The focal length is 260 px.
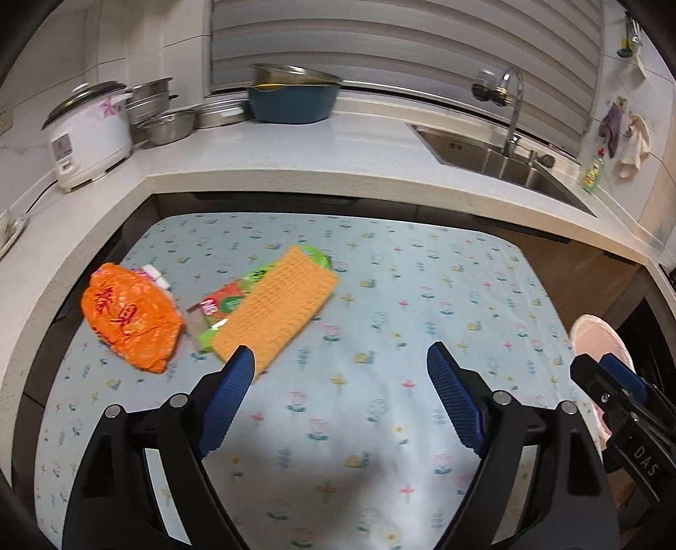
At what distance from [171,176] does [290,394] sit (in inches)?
16.25

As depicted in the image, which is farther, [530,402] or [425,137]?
[425,137]

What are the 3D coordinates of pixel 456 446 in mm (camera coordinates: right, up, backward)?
(101, -148, -171)

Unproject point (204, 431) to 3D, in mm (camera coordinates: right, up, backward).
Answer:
(-41, -48, -62)

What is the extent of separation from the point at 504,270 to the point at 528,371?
0.568 feet

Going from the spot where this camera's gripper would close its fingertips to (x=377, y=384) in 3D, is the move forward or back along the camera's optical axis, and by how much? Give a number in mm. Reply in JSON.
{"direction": "forward", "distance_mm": 86}

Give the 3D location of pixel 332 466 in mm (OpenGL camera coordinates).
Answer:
(-5, -148, -162)

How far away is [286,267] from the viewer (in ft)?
0.851

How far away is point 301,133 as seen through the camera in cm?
53.1

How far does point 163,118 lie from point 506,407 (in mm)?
823

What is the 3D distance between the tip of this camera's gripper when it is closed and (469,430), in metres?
0.079

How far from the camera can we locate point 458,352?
0.242m

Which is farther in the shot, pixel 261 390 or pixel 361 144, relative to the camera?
pixel 361 144

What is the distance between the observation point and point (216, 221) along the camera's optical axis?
390 mm

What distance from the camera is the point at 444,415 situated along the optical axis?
19.3cm

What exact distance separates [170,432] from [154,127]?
72.7cm

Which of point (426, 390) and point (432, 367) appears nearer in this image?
point (432, 367)

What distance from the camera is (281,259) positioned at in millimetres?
260

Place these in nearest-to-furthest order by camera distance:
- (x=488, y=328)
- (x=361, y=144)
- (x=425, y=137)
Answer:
(x=488, y=328), (x=361, y=144), (x=425, y=137)

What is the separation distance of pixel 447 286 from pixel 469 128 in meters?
0.802

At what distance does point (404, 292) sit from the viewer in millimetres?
299

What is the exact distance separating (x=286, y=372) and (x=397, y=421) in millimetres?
107

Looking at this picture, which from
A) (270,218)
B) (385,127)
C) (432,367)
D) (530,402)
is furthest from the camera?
(385,127)

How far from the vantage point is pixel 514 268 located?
1.150 ft

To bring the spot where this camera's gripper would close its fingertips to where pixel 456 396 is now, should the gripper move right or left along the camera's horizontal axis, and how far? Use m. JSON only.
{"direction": "right", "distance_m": 0.043}

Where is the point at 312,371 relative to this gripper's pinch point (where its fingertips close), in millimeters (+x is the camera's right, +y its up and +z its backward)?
(-23, -53, -92)

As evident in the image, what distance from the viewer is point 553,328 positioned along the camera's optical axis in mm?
264
